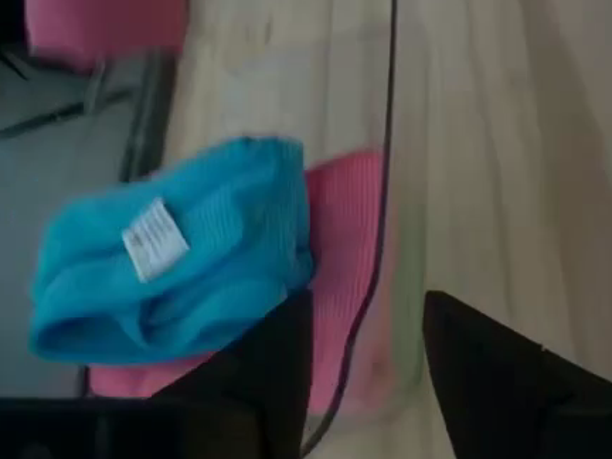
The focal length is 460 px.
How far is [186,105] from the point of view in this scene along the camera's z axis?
343 mm

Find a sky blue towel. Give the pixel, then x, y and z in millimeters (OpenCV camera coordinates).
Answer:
[170, 267], at (-45, 13, 158)

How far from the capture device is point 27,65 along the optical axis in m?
2.105

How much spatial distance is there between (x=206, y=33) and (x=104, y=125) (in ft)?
5.314

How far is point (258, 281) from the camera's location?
0.161m

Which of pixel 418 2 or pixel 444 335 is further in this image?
pixel 418 2

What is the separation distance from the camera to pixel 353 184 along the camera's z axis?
18.1 centimetres

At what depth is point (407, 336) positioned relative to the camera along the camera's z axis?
0.694ft

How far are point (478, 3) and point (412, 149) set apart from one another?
0.094 m

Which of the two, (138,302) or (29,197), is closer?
(138,302)

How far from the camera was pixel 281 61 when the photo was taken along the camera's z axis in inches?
12.26

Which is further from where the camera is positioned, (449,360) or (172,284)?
(172,284)

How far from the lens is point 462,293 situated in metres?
0.206

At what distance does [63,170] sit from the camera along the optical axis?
1836 millimetres

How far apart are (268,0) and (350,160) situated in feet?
0.699

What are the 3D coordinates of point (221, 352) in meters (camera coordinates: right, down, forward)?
(-0.013, 0.020, 0.074)

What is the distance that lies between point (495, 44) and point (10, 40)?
2.239m

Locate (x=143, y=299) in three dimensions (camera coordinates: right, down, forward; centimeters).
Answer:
(-5.5, 2.4, 16.0)
